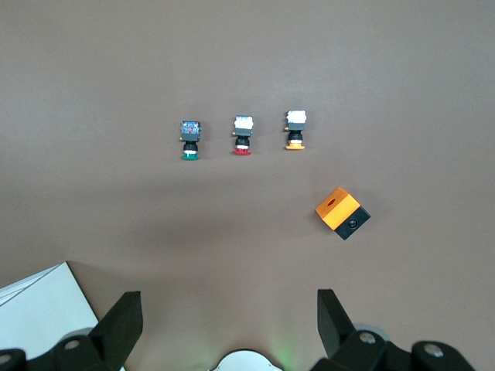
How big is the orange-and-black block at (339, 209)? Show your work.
Physical size: about 8.9 cm
Endpoints: (327, 197), (357, 228)
Apparent size = sqrt((357 - 327)^2 + (228 - 197)^2) = 43 px
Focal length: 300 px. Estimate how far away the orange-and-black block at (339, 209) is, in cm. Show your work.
Distance from the camera = focal length * physical size / apparent size = 300 * 8.9 / 43 = 62.1 cm
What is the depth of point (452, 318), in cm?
70.4
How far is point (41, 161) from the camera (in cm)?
65.1
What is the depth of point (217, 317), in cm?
71.6
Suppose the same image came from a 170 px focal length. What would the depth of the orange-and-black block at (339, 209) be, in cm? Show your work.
Distance from the camera = focal length * physical size / apparent size = 170 * 8.9 / 43 = 35.2 cm
